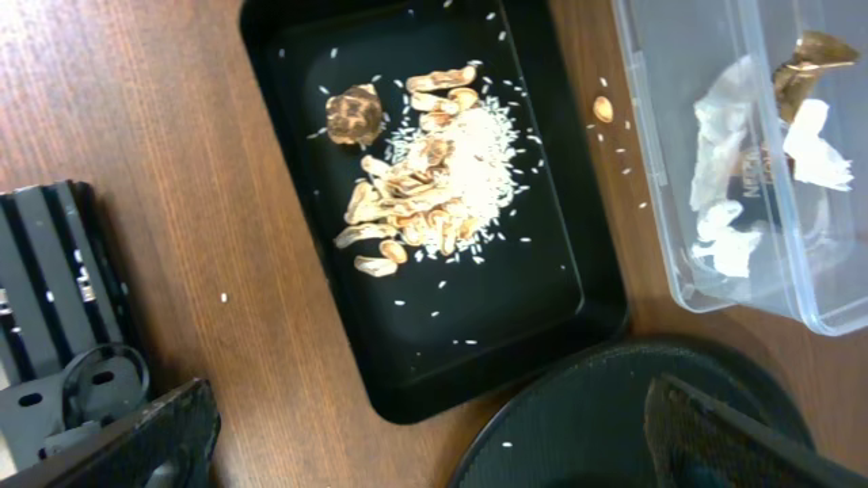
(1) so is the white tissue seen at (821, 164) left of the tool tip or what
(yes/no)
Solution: No.
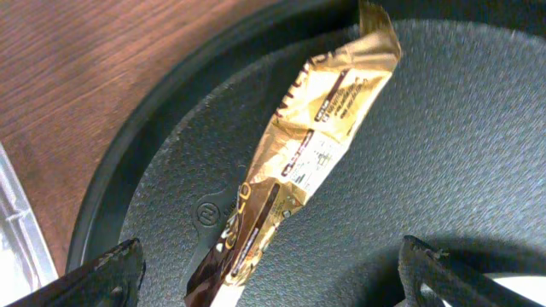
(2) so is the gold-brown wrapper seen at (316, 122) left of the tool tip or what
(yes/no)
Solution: No.
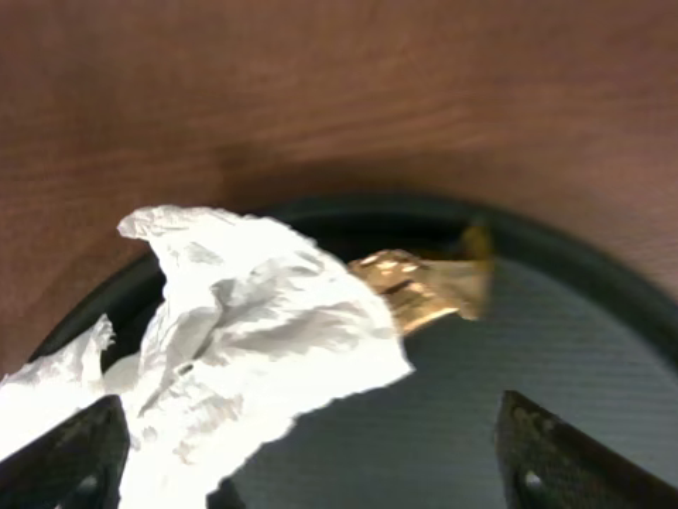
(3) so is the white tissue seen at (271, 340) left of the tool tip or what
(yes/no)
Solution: Yes.
